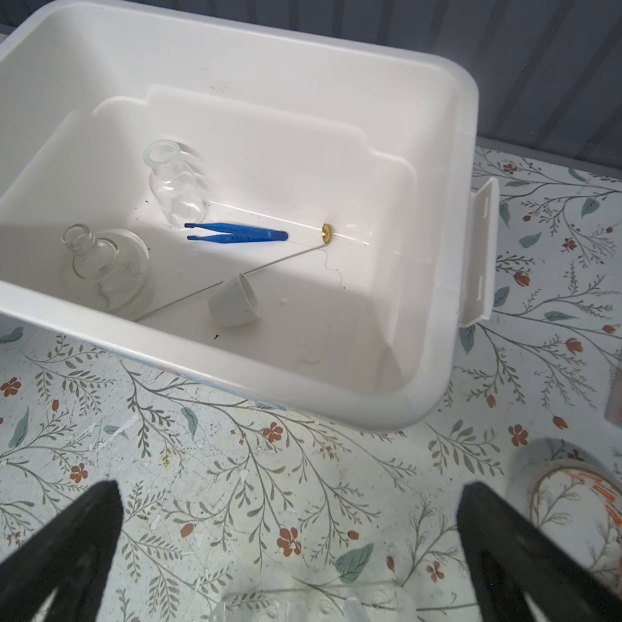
Query: Should a hand pushing the tape roll toward the gripper rest on its left side, camera's view?
Result: no
Query: Should the operator aim the camera further right or left to push the tape roll out of the frame sooner?
Result: left
